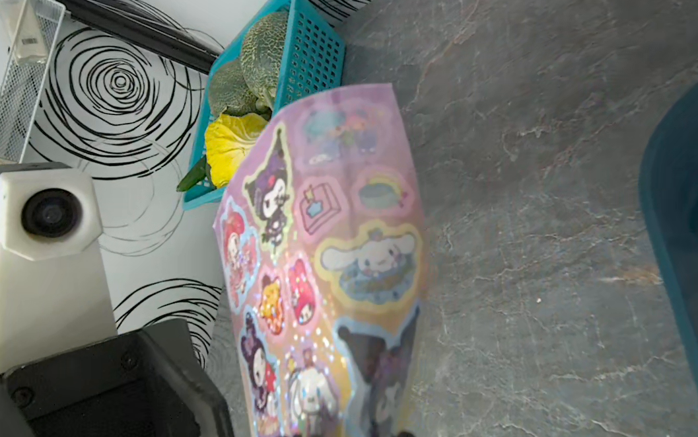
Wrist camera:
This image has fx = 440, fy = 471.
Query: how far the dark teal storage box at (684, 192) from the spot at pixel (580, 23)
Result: 17 cm
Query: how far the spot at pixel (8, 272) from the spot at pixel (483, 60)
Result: 38 cm
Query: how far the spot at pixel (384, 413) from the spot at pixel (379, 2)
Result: 57 cm
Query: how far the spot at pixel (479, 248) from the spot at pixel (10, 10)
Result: 72 cm
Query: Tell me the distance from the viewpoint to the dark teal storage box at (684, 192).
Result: 22 cm
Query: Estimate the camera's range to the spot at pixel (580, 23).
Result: 33 cm
